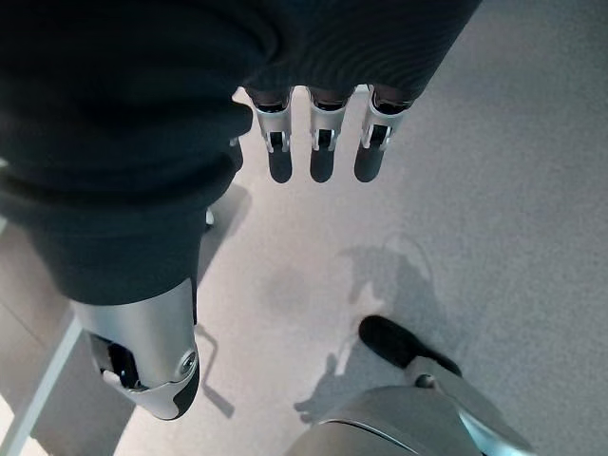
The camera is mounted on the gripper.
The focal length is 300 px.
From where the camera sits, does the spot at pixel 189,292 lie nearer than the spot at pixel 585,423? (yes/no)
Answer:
yes
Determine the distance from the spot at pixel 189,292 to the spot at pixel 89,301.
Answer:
I get 3.1cm.
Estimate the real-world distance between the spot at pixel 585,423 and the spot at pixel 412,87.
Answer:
They're about 71.7cm apart.
